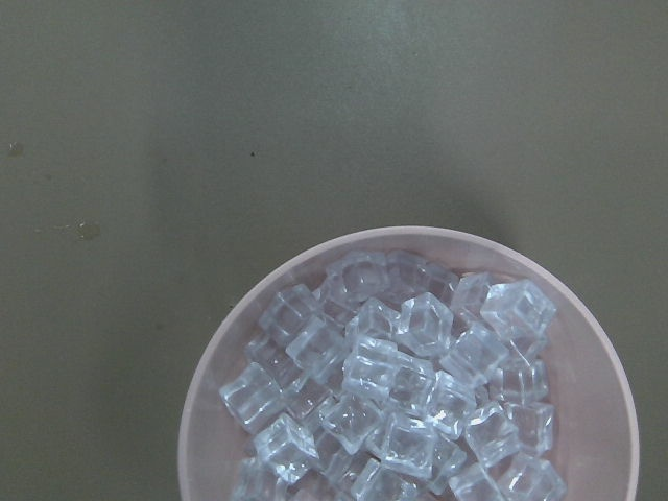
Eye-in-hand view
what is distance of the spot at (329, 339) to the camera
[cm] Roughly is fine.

25 cm

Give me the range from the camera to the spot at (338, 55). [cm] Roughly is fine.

30 cm

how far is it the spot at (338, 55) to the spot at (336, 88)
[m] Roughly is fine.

0.02 m

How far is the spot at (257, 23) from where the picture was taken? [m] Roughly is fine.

0.30 m

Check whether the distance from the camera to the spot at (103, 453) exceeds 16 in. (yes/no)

no

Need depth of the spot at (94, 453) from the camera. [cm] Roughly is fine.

30 cm

